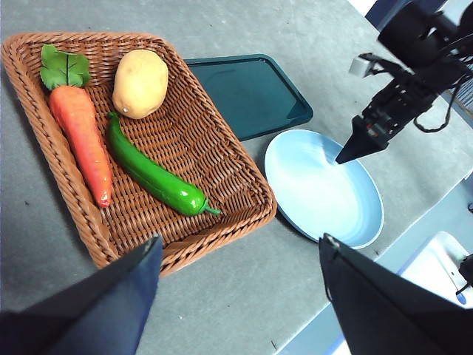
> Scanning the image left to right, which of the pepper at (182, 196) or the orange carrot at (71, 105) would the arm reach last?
the pepper
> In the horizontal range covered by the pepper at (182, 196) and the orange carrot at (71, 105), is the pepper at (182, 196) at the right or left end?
right
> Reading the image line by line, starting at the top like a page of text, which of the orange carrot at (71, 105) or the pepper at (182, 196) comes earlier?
the orange carrot
